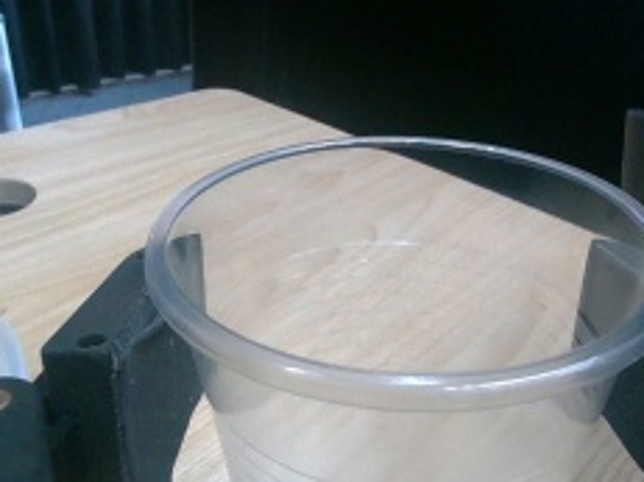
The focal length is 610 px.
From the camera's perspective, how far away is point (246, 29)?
142.4cm

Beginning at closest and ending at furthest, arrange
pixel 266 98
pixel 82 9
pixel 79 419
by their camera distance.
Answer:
pixel 79 419
pixel 266 98
pixel 82 9

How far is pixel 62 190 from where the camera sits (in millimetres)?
363

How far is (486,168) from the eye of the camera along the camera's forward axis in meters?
0.126

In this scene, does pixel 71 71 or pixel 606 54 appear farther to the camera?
pixel 71 71

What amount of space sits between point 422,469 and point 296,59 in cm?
152.4

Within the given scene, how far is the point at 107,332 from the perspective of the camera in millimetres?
74

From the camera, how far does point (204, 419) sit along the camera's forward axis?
0.723ft

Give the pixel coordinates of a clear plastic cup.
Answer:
(416,388)

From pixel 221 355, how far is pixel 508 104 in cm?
122.8

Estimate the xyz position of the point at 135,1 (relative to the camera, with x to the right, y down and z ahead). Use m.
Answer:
(-0.693, -0.890, 2.295)

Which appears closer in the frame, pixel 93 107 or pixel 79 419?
pixel 79 419

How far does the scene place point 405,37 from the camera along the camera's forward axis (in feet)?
4.360

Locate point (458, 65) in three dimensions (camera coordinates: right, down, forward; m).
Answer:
(0.283, -0.362, 1.255)

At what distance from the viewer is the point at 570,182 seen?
4.26 inches

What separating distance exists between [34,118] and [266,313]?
83.69 inches

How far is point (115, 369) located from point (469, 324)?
87 millimetres

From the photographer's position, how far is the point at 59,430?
7.0 centimetres
